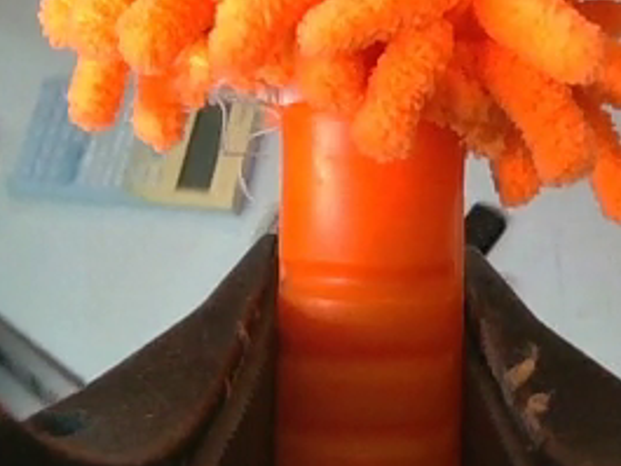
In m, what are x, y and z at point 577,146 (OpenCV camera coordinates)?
(0.030, -0.010, 0.100)

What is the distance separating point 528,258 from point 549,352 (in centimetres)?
38.0

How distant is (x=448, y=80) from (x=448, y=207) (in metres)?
0.017

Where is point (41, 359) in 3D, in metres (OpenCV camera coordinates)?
(-0.155, 0.072, 0.561)

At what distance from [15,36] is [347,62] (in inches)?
23.92

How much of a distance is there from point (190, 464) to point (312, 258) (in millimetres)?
47

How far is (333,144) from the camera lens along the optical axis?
110 mm

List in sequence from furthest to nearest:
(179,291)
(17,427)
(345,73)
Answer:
(179,291), (345,73), (17,427)

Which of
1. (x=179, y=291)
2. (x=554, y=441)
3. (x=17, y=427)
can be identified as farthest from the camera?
(x=179, y=291)

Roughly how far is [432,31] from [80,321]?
48.8 centimetres

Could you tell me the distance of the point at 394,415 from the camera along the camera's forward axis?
111mm

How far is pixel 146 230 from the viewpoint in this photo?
562 millimetres

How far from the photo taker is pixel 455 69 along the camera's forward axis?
0.340 feet

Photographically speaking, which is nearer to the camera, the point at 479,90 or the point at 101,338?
the point at 479,90

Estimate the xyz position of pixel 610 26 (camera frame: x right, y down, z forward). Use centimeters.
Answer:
(3.9, -2.7, 11.6)

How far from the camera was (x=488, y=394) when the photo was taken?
0.299 feet

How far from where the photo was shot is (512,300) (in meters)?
0.115

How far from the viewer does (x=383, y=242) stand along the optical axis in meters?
0.111

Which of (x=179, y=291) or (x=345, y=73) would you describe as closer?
(x=345, y=73)

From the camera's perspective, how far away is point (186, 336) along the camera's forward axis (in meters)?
0.104

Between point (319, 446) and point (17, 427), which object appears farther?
point (319, 446)

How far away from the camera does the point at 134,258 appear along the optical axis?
1.835 feet
